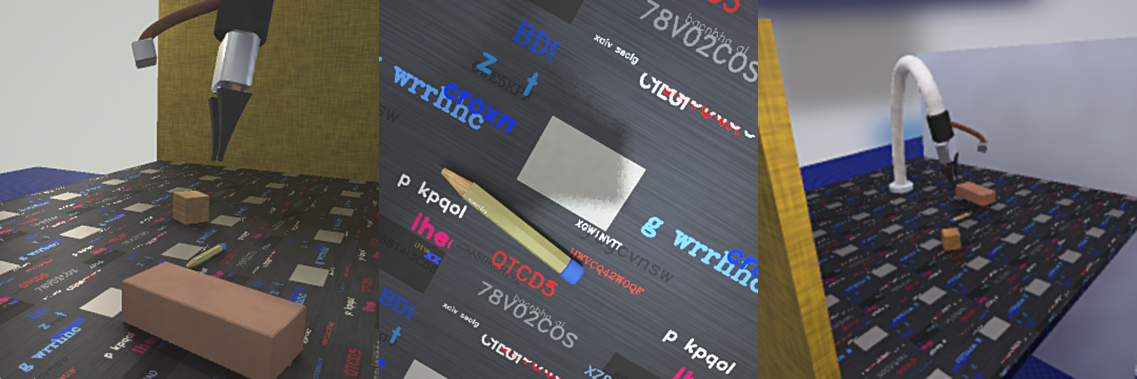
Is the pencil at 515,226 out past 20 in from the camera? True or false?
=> false
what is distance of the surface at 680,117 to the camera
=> 8.7 in
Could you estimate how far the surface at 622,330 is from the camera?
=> 9.8 in
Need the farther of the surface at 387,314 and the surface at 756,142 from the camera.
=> the surface at 387,314
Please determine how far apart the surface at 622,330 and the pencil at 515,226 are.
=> 3.1 in
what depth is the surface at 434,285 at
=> 9.9 in
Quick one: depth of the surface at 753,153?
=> 8.8 in
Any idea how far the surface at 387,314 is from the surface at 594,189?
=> 5.3 in
